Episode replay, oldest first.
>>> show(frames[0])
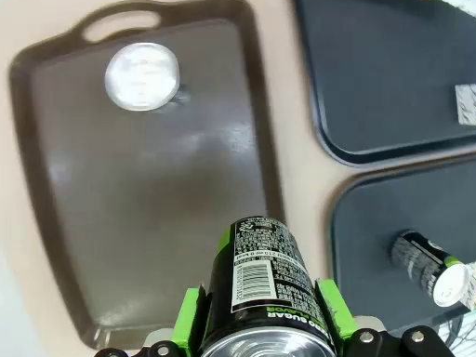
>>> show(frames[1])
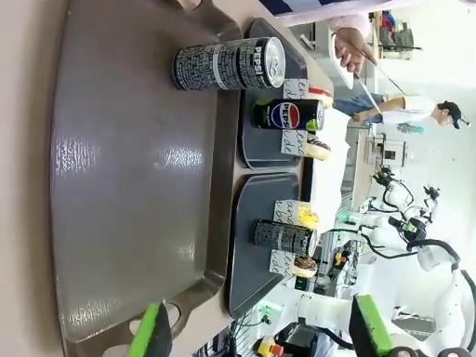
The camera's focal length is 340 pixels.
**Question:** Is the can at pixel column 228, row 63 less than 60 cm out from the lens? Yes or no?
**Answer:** yes

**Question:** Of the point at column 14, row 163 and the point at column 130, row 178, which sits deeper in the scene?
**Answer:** the point at column 130, row 178

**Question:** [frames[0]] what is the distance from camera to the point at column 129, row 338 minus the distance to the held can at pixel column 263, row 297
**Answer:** ~28.9 cm

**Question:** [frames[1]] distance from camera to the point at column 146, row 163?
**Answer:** ~34.6 cm

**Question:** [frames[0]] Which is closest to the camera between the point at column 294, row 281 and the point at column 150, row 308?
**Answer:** the point at column 294, row 281

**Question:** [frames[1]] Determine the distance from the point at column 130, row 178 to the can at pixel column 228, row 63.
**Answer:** ~14.9 cm

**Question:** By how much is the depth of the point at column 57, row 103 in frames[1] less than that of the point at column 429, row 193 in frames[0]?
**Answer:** 15.5 cm

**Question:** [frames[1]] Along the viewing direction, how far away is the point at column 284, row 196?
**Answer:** ~74.9 cm

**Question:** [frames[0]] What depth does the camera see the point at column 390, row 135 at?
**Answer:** ~37.9 cm

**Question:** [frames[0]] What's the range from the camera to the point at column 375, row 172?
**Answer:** ~38.9 cm

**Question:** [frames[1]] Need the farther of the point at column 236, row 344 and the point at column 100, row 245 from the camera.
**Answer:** the point at column 236, row 344

